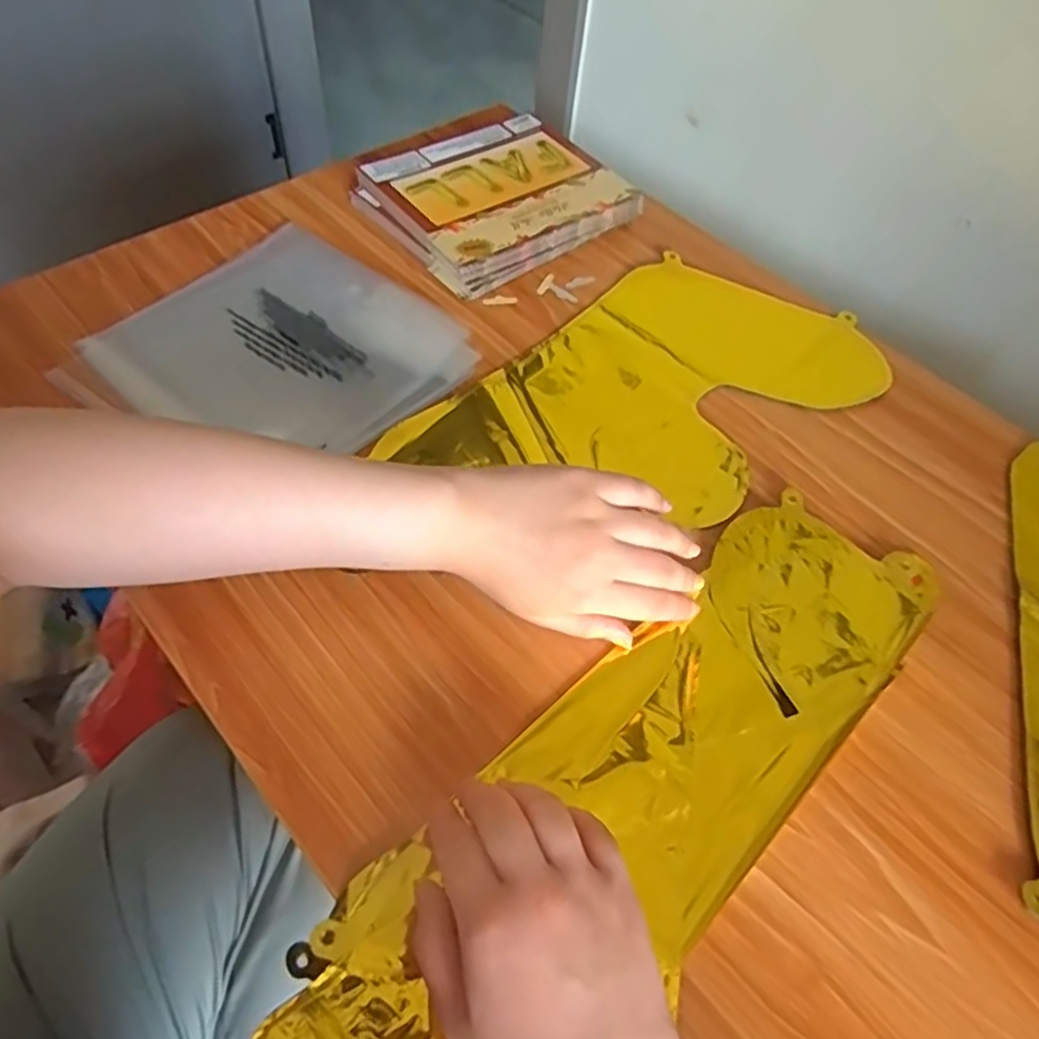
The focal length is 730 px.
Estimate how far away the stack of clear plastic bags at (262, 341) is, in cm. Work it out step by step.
Edges: (50, 378), (474, 353)
Physical size ≈ 31.2 cm
Size in the image = √((474 − 50)² + (378 − 353)²) = 425 px
Depth = focal length × physical size ÷ size in the image = 730 × 31.2 ÷ 425 = 53.6 cm
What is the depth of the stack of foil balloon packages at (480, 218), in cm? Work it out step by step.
Edges: (353, 195), (642, 208)
Physical size ≈ 25.5 cm
Size in the image = √((642 − 353)² + (208 − 195)²) = 289 px
Depth = focal length × physical size ÷ size in the image = 730 × 25.5 ÷ 289 = 64.4 cm
